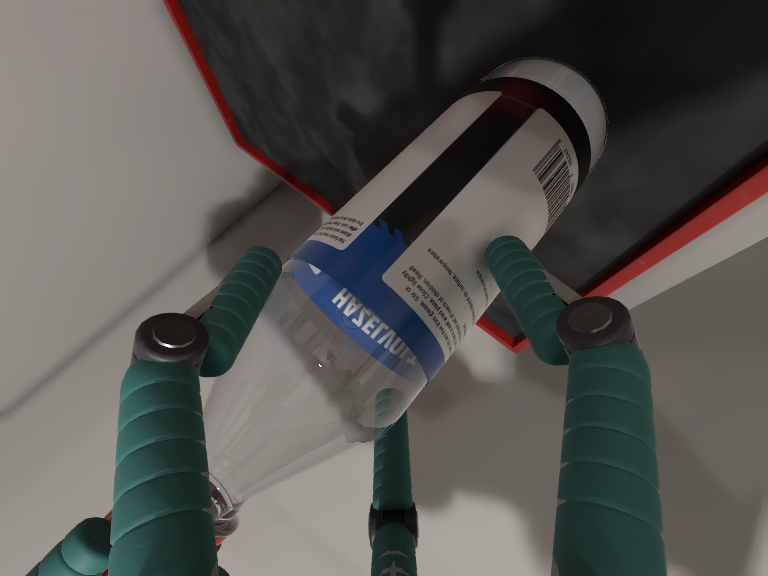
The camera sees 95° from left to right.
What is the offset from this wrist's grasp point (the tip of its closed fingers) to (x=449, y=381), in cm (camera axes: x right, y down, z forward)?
(9.1, 11.9, 36.7)

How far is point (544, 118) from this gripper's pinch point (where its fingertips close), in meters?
0.100

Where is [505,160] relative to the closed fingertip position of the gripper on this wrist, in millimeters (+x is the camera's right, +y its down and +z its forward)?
(43, -59, -1)

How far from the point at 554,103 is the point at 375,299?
10.9cm

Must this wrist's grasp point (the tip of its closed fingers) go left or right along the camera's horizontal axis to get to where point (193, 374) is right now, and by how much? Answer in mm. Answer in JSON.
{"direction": "left", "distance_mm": 40}

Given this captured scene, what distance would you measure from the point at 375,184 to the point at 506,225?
0.167ft

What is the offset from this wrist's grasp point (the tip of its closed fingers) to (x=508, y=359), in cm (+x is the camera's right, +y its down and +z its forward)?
(17.9, 9.0, 37.9)

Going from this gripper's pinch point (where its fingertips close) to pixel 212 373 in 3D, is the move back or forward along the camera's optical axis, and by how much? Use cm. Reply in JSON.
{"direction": "back", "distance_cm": 4.5}

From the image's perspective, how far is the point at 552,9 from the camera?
142 mm

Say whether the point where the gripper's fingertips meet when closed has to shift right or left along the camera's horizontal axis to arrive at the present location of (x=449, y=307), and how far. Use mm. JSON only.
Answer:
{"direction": "right", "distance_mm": 21}

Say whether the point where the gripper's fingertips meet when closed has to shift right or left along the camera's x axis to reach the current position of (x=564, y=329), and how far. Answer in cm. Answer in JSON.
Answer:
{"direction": "right", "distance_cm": 3.7}

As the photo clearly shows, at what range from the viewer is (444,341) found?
0.390ft

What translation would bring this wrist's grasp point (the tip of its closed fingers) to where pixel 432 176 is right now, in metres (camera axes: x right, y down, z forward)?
(0.017, -0.052, -0.004)

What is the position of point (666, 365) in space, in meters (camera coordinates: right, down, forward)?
(0.404, 0.111, 0.504)

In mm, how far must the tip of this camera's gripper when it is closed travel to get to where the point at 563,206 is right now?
94

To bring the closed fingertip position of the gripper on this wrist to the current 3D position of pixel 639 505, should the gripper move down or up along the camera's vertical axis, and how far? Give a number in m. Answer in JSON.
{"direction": "down", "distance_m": 0.018}

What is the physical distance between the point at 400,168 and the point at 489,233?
0.042m

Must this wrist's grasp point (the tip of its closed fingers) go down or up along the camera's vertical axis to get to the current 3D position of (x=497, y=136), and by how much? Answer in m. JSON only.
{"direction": "up", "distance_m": 0.069}

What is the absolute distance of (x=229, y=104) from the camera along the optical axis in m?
0.432

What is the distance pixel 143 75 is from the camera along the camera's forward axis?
0.367 m
